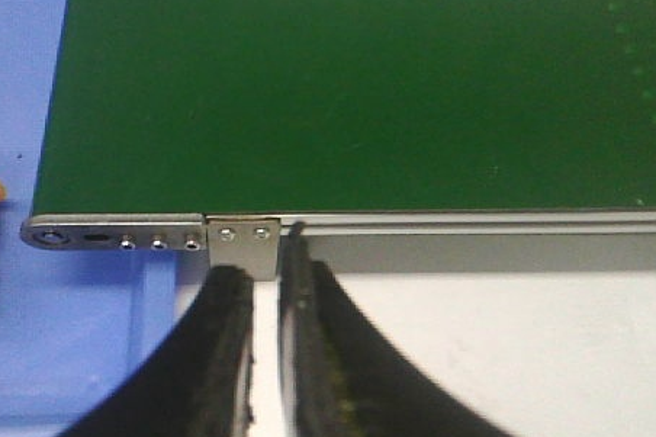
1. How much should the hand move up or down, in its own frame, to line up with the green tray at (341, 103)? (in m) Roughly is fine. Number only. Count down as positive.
0.03
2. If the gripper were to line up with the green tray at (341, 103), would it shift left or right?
right
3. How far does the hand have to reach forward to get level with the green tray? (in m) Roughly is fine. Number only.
0.23
